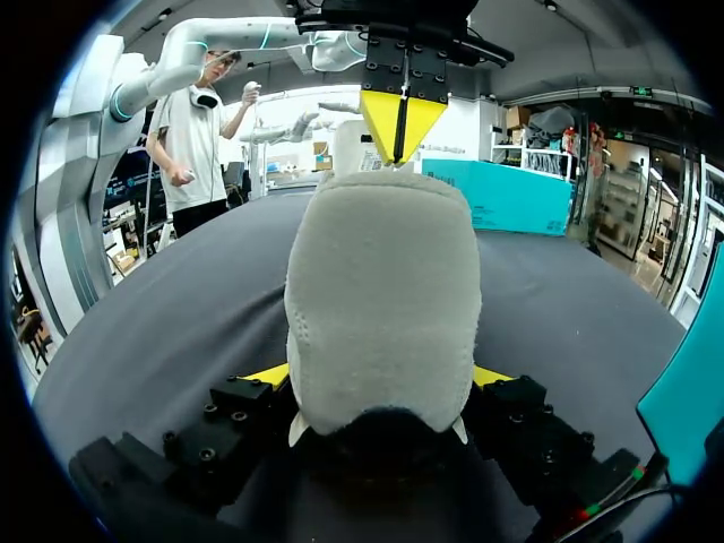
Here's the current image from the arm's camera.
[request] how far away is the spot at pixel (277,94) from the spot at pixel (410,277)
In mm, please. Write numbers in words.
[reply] five thousand three hundred twenty-four millimetres
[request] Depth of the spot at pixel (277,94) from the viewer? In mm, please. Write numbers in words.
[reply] three thousand three hundred forty-nine millimetres
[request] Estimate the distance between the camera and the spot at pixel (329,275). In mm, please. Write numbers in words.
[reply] sixty-two millimetres
